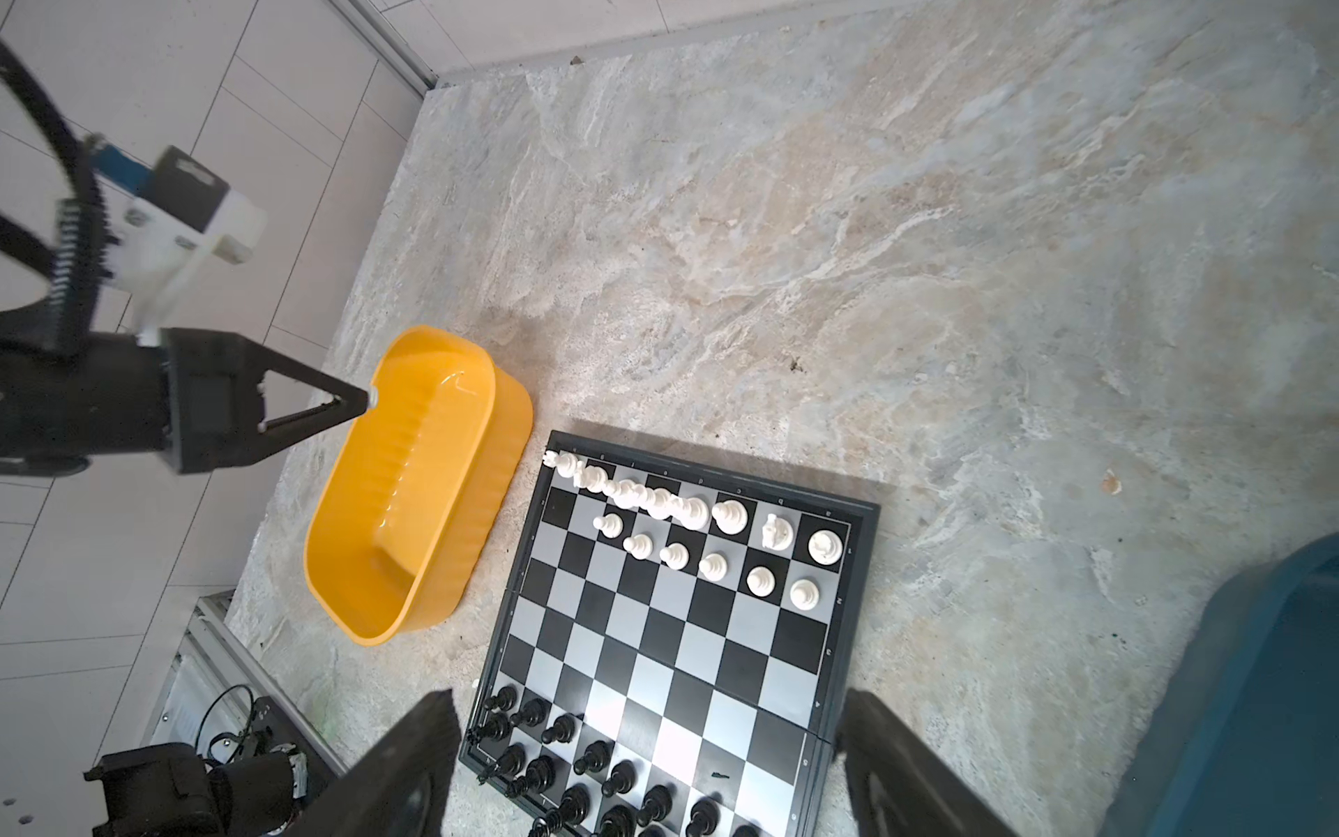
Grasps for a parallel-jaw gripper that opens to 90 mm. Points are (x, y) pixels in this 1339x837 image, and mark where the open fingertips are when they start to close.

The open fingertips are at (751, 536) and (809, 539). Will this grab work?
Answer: Yes

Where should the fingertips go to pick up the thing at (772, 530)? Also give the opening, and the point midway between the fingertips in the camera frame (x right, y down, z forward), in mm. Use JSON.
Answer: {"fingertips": [[755, 532], [805, 532]], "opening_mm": 30, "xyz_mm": [81, 46, 284]}

